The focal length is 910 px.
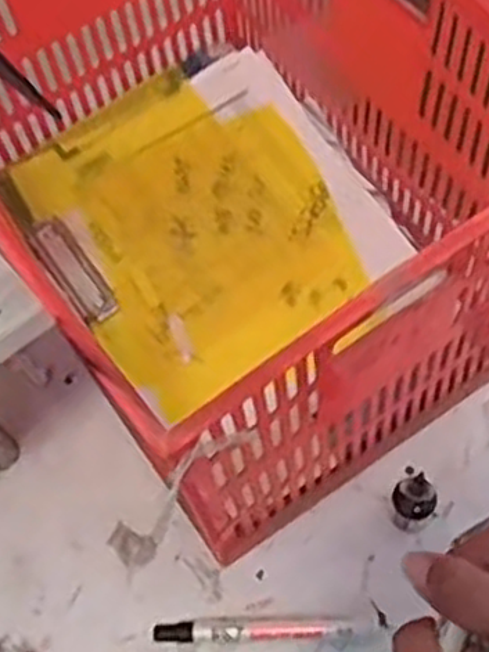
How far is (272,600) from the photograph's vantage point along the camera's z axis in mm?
592

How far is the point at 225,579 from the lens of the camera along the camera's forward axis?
1.980ft

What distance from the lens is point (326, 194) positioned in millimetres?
699

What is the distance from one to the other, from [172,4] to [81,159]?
0.463 ft

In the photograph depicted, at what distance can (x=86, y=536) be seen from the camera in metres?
0.626

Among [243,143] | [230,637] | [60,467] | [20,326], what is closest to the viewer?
[20,326]

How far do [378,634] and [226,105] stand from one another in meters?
0.426

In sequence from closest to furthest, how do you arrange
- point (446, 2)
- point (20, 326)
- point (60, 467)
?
point (20, 326), point (446, 2), point (60, 467)

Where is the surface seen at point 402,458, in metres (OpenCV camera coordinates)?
(0.112, 0.094, 0.633)

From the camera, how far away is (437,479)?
0.625m

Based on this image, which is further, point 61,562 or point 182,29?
point 182,29

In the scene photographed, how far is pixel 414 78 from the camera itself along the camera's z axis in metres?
0.581

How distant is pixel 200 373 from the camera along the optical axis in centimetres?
64.4

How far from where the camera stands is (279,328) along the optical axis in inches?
25.78

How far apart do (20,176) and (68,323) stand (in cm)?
34.9

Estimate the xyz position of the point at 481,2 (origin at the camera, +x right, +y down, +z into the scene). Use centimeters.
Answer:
(12.6, -17.2, 48.8)

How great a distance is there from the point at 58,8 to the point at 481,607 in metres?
0.513

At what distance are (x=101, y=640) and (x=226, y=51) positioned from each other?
1.586ft

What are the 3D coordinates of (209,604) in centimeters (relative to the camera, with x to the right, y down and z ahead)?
(-2.3, 18.5, 59.4)

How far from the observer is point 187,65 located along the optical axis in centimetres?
77.6

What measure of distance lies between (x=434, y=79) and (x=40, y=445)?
367 mm

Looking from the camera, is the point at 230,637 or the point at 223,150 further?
the point at 223,150

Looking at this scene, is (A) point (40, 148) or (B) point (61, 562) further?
(A) point (40, 148)
